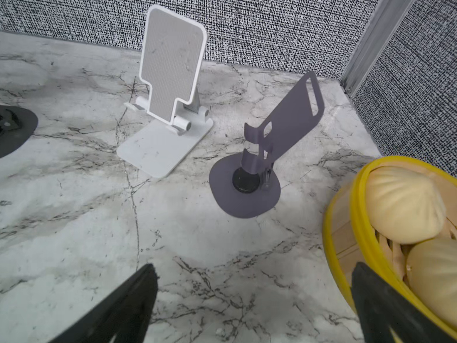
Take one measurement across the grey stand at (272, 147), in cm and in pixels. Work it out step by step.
Real size ≈ 14.5 cm
Endpoints: (225, 211), (318, 86)
Apparent size = √((318 - 225)² + (211 - 86)²) = 156 px
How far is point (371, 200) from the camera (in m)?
0.20
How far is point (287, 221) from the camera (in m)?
0.22
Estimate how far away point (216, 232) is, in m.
0.20
